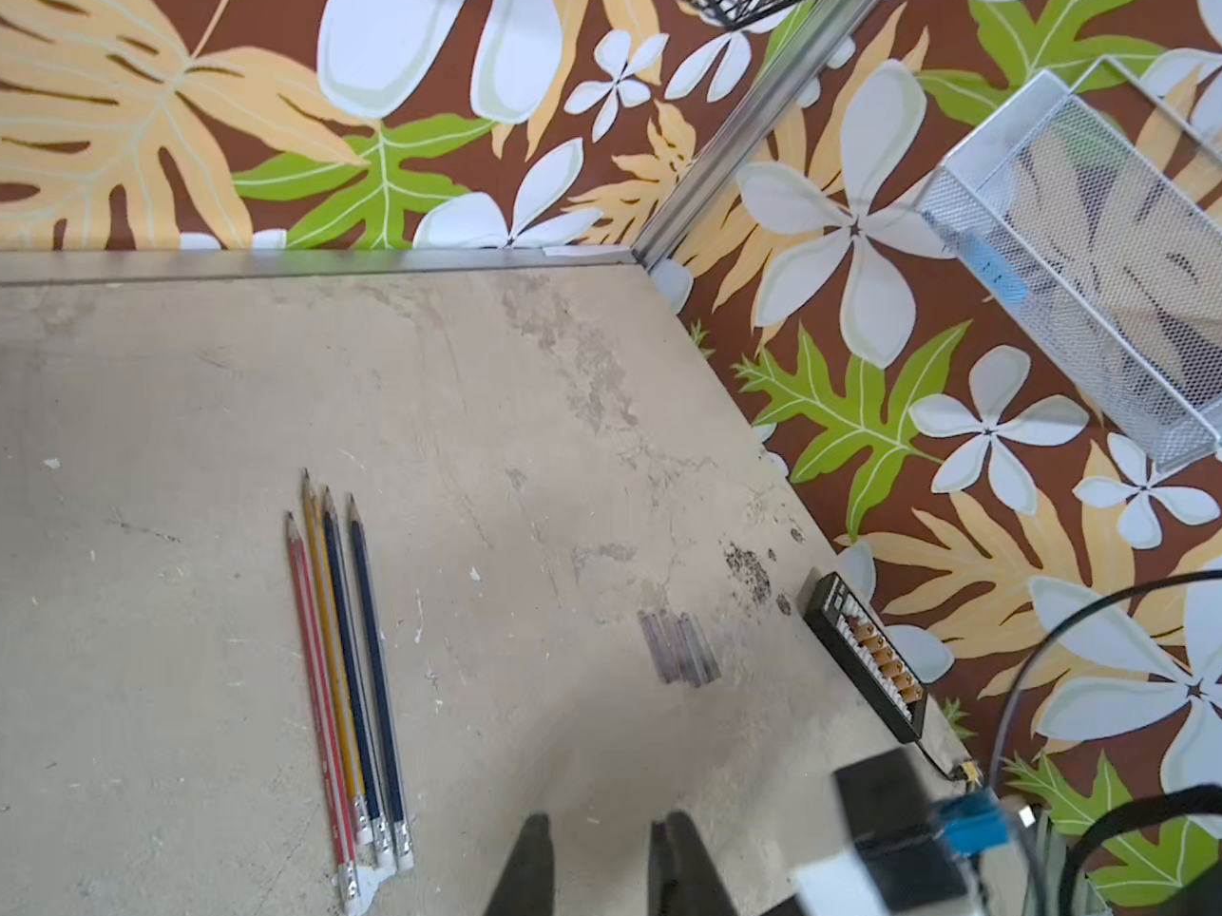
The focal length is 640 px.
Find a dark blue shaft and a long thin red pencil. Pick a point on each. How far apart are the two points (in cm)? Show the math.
Dark blue shaft: at (359, 550), depth ≈ 35.9 cm
Long thin red pencil: at (296, 542), depth ≈ 34.1 cm
Gap in the image plane ≈ 2.7 cm
Depth gap = 35.9 − 34.1 = 1.8 cm
Total distance = √(gap in the image plane² + depth gap²) = √(2.7² + 1.8²) = 3.2 cm
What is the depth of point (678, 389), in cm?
65.4
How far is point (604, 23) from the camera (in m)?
0.47
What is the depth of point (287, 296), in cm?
42.0
